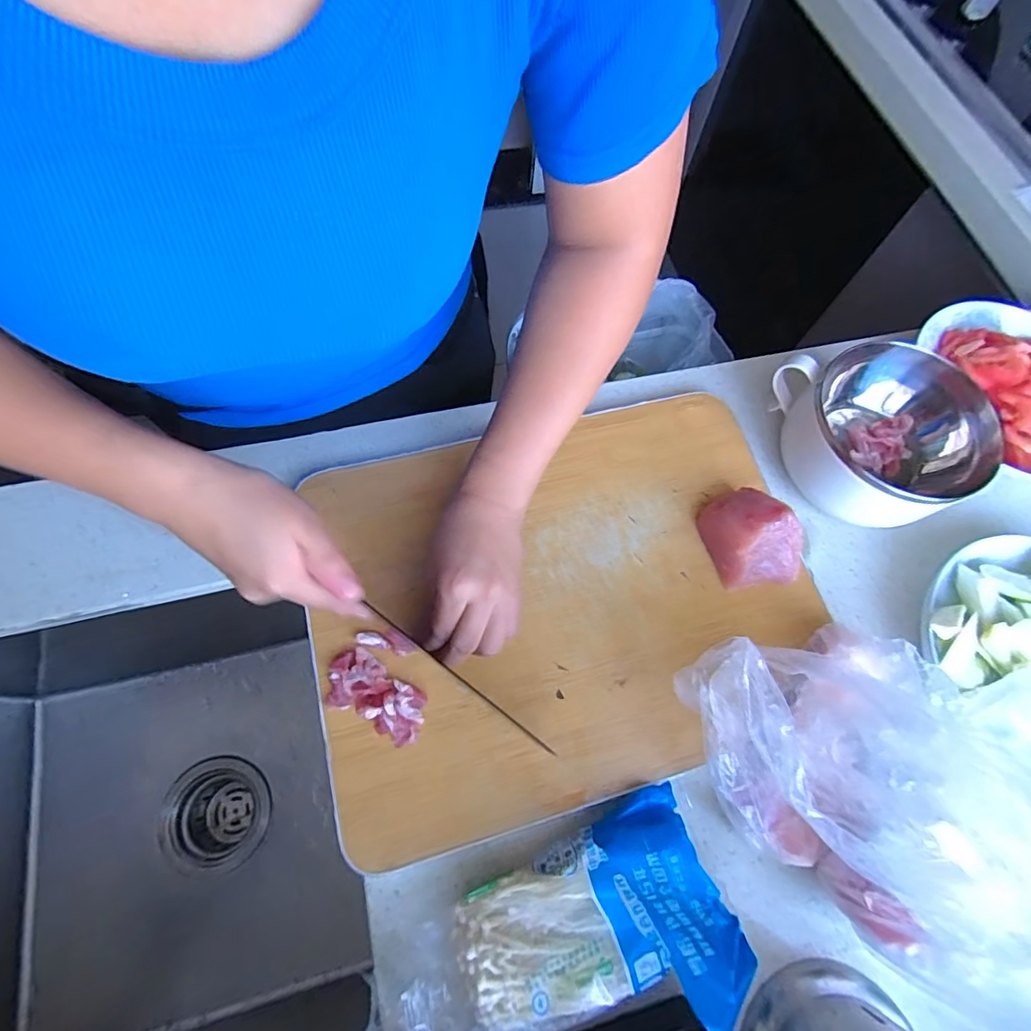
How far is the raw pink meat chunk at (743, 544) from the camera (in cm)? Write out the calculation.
Edge pixels: (699, 536), (804, 536)
Real size ≈ 8.4 cm
Apparent size = 804 - 699 = 105 px
Focal length ≈ 520 px
Distance from the camera = focal length · real size / apparent size = 520 · 8.4 / 105 = 41.6 cm
